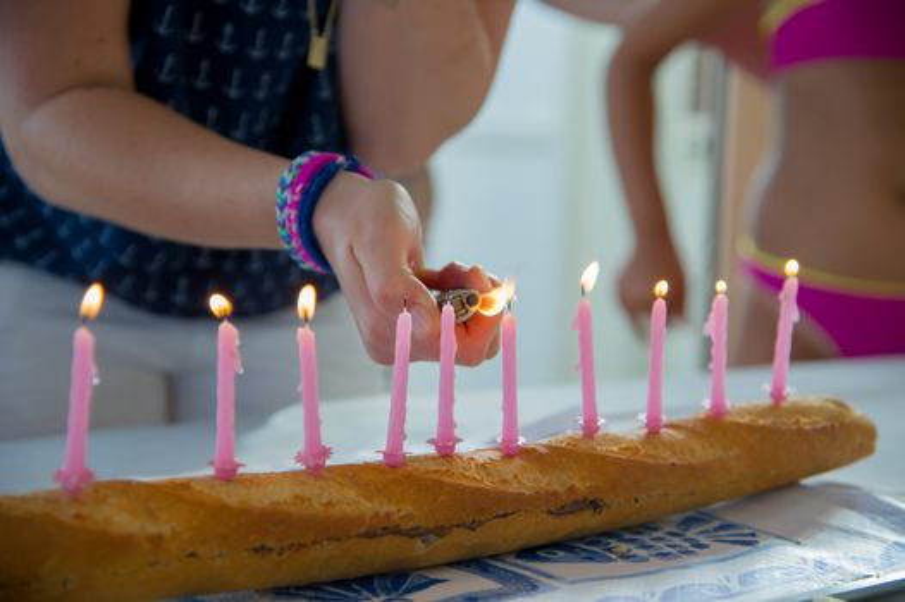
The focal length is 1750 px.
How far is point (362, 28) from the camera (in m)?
1.04
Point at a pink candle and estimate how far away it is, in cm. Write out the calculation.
Pixel: (81, 398)
Edge pixels: (71, 494), (92, 284)
Size in the image = √((92 - 71)² + (494 - 284)²) = 211 px
Real size ≈ 9.0 cm
Distance from the camera = focal length · real size / size in the image = 1750 · 9.0 / 211 = 74.6 cm
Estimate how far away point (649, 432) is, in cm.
94.9
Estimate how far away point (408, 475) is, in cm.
85.0
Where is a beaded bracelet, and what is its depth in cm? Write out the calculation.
Pixel: (305, 203)
Edge pixels: (295, 260), (322, 153)
Size in the image = √((322 - 295)² + (260 - 153)²) = 110 px
Real size ≈ 5.5 cm
Distance from the camera = focal length · real size / size in the image = 1750 · 5.5 / 110 = 87.5 cm
